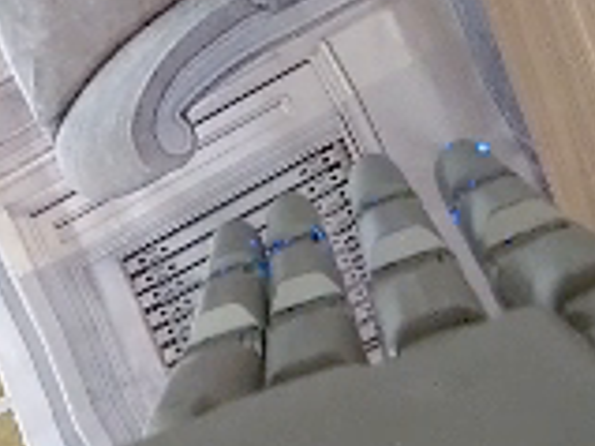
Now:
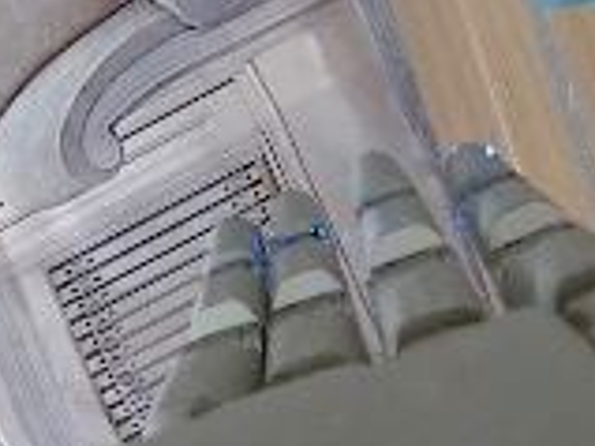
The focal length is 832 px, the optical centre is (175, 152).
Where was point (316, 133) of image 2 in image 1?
[395, 112]
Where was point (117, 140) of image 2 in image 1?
[190, 125]
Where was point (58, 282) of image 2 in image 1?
[131, 271]
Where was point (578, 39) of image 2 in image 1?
out of view
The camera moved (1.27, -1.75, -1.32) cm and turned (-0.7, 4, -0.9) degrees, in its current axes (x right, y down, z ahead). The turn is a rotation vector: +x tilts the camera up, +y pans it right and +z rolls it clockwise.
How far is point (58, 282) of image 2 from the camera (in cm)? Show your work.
Match in image 1: (131, 271)
Lens distortion: small, but non-square pixels can throw off triangulation
Depth by eye ~ 64.9 cm
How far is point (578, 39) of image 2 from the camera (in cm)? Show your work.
Match in image 1: out of view, so can't triangulate
Depth by eye ~ 32.7 cm
